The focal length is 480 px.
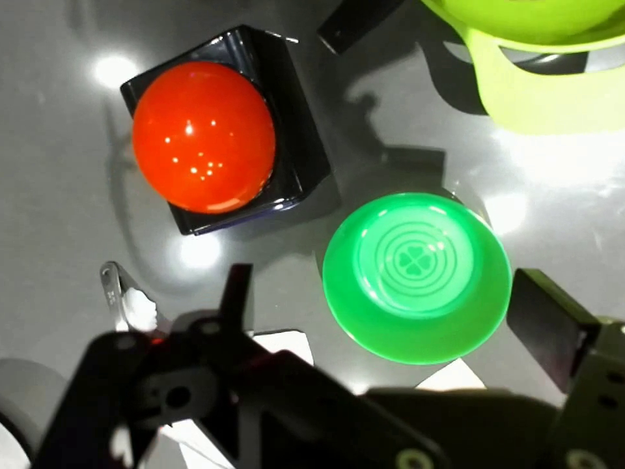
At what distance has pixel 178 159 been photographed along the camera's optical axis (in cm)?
25.6

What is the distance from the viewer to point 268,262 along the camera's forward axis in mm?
389

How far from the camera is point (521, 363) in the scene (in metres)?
0.368

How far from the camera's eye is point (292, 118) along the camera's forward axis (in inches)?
11.97

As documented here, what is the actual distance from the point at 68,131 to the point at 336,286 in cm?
26.4

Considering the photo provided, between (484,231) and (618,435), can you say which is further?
(484,231)

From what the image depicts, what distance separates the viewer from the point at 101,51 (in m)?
0.373

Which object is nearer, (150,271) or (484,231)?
(484,231)

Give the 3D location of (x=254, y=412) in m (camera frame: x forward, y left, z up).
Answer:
(0.093, 0.011, -0.035)

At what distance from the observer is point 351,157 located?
1.143 feet

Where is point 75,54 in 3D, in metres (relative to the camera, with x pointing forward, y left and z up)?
(0.379, 0.191, 0.145)

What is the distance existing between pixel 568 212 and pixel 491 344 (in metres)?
0.113

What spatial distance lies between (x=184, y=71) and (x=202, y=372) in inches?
7.99

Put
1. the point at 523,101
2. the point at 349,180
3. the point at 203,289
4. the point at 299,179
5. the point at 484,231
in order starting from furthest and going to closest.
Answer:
the point at 203,289 → the point at 349,180 → the point at 484,231 → the point at 299,179 → the point at 523,101

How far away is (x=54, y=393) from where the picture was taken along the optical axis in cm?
49.5

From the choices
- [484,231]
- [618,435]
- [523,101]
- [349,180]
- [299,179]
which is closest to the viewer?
[618,435]

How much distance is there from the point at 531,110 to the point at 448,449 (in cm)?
20.6

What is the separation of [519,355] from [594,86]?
21.3cm

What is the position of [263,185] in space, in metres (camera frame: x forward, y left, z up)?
(0.286, 0.029, 0.030)

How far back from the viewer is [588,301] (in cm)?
34.1

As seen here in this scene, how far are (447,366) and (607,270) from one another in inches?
5.19

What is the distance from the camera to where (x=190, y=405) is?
0.114 metres

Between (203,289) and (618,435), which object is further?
(203,289)
